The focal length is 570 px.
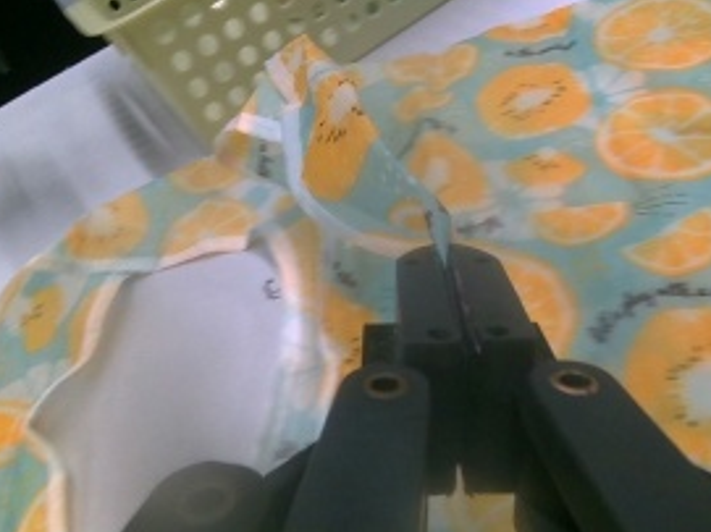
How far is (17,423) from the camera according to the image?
22.4cm

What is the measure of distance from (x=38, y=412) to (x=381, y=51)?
0.804 feet

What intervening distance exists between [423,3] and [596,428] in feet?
1.025

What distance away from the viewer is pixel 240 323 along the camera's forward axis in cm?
22.4

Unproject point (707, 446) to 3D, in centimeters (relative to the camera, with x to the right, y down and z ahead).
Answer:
(8.6, 4.4, 13.3)

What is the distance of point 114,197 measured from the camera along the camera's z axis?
321 mm

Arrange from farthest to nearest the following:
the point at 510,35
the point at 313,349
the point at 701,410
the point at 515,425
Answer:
1. the point at 510,35
2. the point at 313,349
3. the point at 701,410
4. the point at 515,425

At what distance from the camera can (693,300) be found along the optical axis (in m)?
0.158

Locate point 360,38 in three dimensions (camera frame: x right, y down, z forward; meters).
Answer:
(0.003, -0.127, 0.315)

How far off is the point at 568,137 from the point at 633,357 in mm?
98

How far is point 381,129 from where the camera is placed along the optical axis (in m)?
0.256

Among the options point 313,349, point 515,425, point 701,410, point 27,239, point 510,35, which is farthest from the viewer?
point 27,239

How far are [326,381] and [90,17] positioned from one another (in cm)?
20.7

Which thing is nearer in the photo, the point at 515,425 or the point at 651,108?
the point at 515,425

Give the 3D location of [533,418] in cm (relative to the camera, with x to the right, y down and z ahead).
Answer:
(2.1, 1.8, 6.7)

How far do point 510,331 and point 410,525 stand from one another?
0.035 m

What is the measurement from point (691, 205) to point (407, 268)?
13.0 cm

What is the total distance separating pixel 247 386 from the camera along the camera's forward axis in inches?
8.00

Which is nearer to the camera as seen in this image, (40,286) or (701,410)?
(701,410)

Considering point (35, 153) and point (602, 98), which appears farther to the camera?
point (35, 153)

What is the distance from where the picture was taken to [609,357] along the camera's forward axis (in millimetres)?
157

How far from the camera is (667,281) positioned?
0.164 metres

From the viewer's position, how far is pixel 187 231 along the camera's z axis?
272 mm
